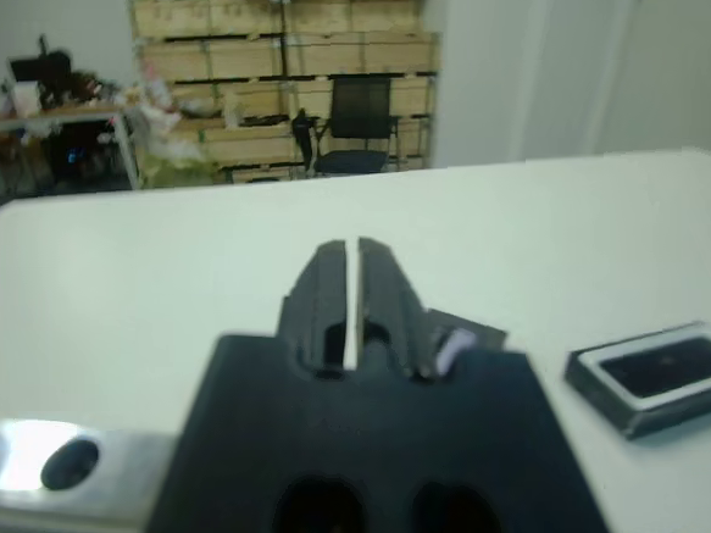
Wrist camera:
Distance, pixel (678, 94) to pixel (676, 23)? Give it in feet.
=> 1.2
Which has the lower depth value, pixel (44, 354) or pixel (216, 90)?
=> pixel (44, 354)
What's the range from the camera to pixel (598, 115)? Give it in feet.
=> 7.8
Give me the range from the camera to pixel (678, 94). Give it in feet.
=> 6.4
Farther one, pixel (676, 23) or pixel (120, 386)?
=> pixel (676, 23)
